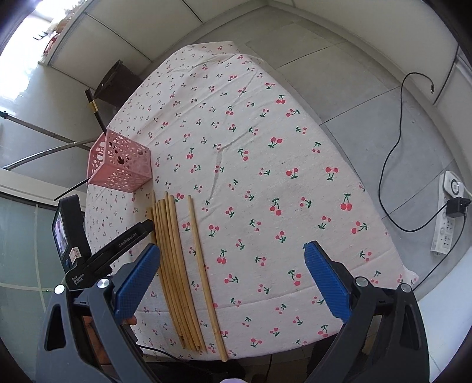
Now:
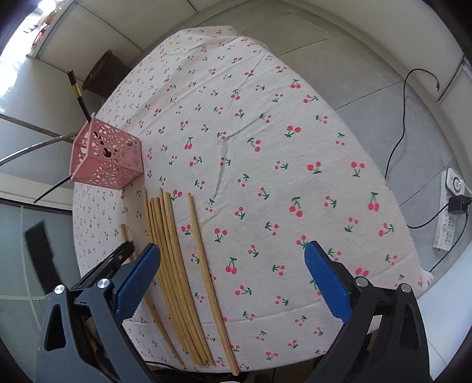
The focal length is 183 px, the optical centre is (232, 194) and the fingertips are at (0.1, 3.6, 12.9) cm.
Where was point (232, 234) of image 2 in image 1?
[223, 229]
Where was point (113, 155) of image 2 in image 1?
[125, 162]
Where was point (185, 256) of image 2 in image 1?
[184, 249]
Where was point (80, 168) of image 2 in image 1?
[96, 173]
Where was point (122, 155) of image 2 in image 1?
[133, 162]
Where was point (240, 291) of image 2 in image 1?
[229, 279]
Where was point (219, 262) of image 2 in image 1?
[212, 254]
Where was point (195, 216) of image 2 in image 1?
[194, 214]
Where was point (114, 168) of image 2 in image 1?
[127, 174]
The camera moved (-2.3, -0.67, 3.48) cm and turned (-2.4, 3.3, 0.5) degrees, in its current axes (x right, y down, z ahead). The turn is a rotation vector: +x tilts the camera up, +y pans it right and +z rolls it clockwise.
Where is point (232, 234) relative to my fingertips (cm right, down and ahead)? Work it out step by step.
In image 1: (223, 229)
Lens distortion: small
Without the rotation = (223, 229) rotated by (2.4, -3.3, -0.5) degrees = (213, 221)
Disparity in x = 213 - 232 = -19 px
Pixels from centre = 213 - 232 = -19 px
Depth = (focal length · move right - pixels from centre · move ahead) / disparity = (183 · (-2.3) - (-19) · 3.48) / (-19) = (-420.9 - (-66.12)) / (-19) = -354.78 / (-19) = 18.7 cm
Right of the camera = (x - centre x) · depth / focal length = (232 - 232) · 18.7 / 183 = 0.0 cm
Down from the camera = (y - centre y) · depth / focal length = (234 - 194) · 18.7 / 183 = 4.1 cm
Offset = (right, down, depth) - fingertips = (0.0, 4.1, 18.7) - (0.1, 3.6, 12.9) = (-0.1, 0.5, 5.8) cm
Would the fingertips close on that exact spot? no
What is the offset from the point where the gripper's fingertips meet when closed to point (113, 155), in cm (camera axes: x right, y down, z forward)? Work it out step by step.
In image 1: (125, 162)
Lens distortion: too large to triangulate
Depth by eye ≈ 20.3 cm
Right of the camera ≈ -16.1 cm
Down from the camera ≈ -5.3 cm
Offset = (right, down, depth) - fingertips = (-16.1, -5.3, 20.3) - (0.1, 3.6, 12.9) = (-16.2, -8.9, 7.4) cm
Would the fingertips close on that exact spot? no
